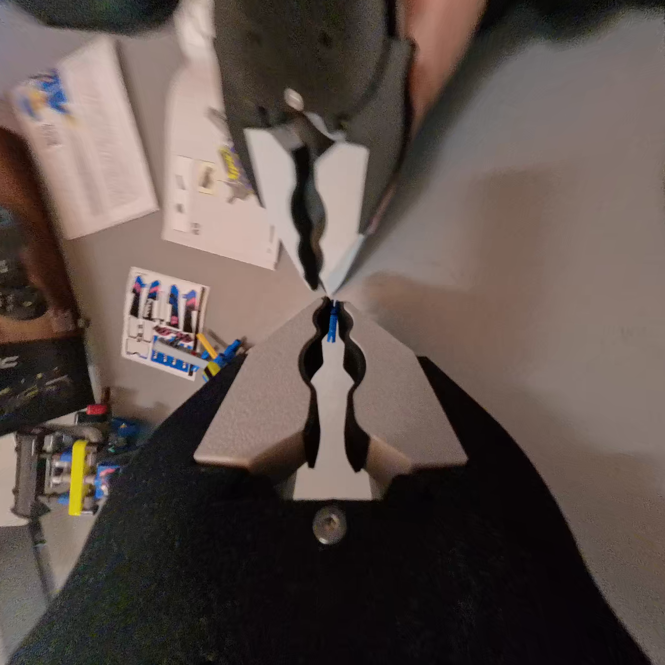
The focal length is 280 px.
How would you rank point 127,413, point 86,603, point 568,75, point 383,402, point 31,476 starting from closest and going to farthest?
point 86,603 < point 383,402 < point 568,75 < point 31,476 < point 127,413

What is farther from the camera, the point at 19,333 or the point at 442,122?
the point at 19,333

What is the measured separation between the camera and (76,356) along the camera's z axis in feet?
0.84

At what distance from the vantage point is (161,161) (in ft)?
0.78

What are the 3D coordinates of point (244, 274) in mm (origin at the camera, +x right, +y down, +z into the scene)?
(-73, -48, 233)

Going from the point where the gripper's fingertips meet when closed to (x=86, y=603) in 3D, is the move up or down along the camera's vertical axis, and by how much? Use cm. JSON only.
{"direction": "down", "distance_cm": 5.6}

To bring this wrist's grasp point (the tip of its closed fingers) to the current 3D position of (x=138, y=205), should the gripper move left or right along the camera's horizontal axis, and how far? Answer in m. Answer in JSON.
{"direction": "left", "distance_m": 0.170}

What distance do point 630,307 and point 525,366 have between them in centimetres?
7.0

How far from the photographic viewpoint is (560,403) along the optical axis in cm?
19.1

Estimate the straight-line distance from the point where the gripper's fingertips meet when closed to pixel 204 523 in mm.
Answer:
116

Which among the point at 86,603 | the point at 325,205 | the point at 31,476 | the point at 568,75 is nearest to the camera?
the point at 86,603

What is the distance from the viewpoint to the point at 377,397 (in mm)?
81

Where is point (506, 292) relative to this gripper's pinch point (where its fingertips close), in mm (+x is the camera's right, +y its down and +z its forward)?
(120, -13, 39)

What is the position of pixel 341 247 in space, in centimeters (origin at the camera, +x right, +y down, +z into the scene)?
(0.5, -5.0, 16.5)

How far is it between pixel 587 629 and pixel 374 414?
4.8 centimetres

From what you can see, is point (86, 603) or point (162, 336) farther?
point (162, 336)

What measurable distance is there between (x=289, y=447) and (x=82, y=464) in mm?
238

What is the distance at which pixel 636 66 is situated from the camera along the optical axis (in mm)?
163

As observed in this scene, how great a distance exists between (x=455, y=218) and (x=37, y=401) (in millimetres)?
353

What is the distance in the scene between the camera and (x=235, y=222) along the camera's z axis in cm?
22.5

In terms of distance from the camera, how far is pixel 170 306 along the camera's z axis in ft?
0.82

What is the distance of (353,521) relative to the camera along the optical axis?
51mm

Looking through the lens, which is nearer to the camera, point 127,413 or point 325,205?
point 325,205

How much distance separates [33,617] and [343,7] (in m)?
0.62

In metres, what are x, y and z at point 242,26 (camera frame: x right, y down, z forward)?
(-0.035, -0.121, 0.111)

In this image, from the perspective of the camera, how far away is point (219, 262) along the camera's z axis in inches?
9.33

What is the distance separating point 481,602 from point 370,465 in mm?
33
